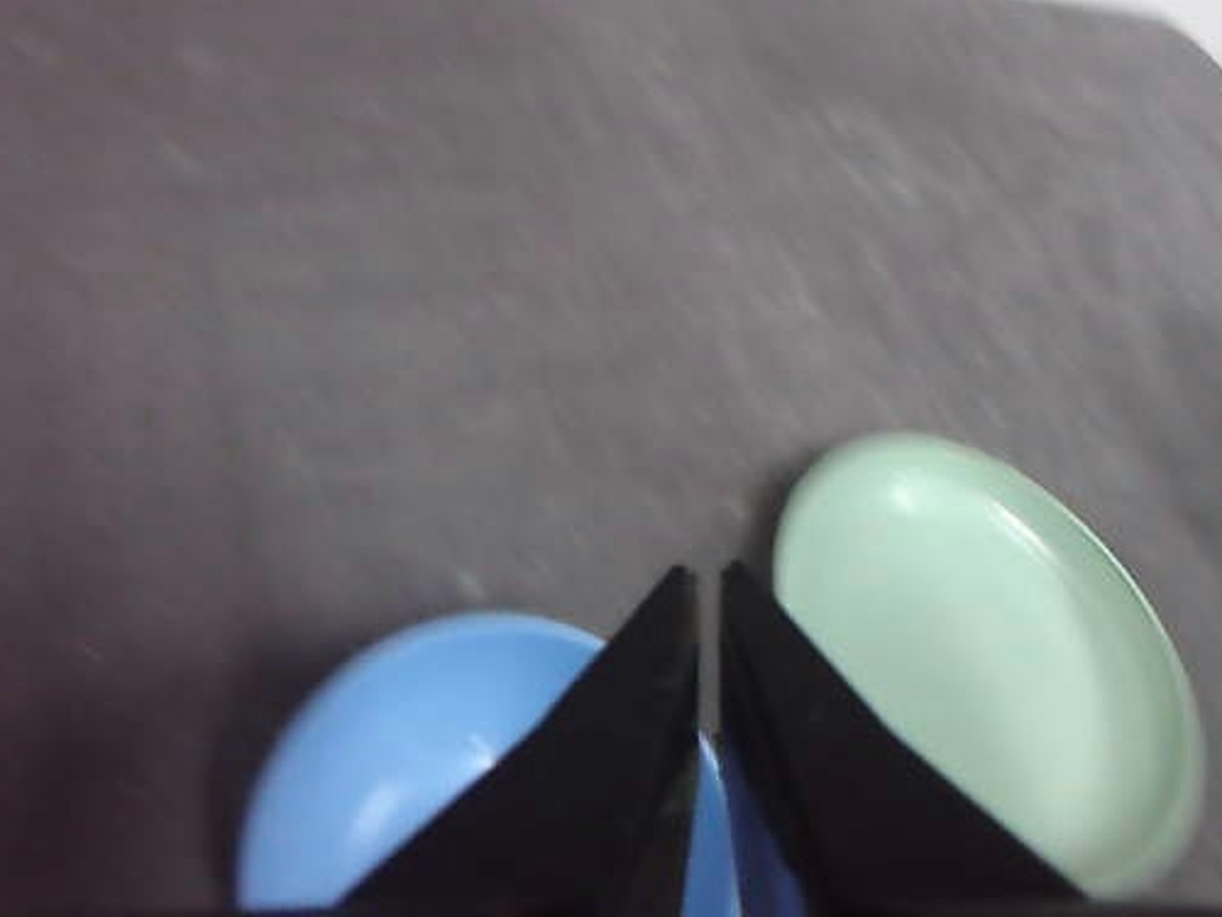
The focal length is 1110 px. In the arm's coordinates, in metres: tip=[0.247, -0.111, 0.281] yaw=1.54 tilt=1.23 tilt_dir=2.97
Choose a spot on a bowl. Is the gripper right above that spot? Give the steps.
Bowl: pixel (399, 759)
Where the gripper would land: below the image
Offset right in the image ≈ -0.008 m
Offset up in the image ≈ 0.098 m
Image right, in the arm's axes = (cos(yaw), sin(yaw)) = (cos(1.54), sin(1.54)) = (0.031, 1.000)
Image up, in the arm's axes = (-sin(yaw), cos(yaw)) = (-1.000, 0.031)
Move = offset right × image right + offset up × image up = -0.008 × (0.031, 1.000) + 0.098 × (-1.000, 0.031) = (-0.098, -0.005) m
New position = tip + move = (0.247, -0.111) + (-0.098, -0.005) = (0.149, -0.116) m
Length of the move = √((-0.098)² + (-0.005)²) = 0.098 m
Lined up (within 0.02 m)? 0.098 ≥ 0.02, so no
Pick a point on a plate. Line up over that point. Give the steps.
Plate: pixel (988, 649)
Where the gripper would land: below the image
Offset right in the image ≈ 0.228 m
Offset up in the image ≈ 0.197 m
Image right, in the arm's axes = (cos(yaw), sin(yaw)) = (cos(1.54), sin(1.54)) = (0.031, 1.000)
Image up, in the arm's axes = (-sin(yaw), cos(yaw)) = (-1.000, 0.031)
Move = offset right × image right + offset up × image up = 0.228 × (0.031, 1.000) + 0.197 × (-1.000, 0.031) = (-0.190, 0.234) m
New position = tip + move = (0.247, -0.111) + (-0.190, 0.234) = (0.057, 0.123) m
Length of the move = √((-0.190)² + 0.234²) = 0.301 m
Already lined up (within 0.02 m)? 0.301 ≥ 0.02, so no
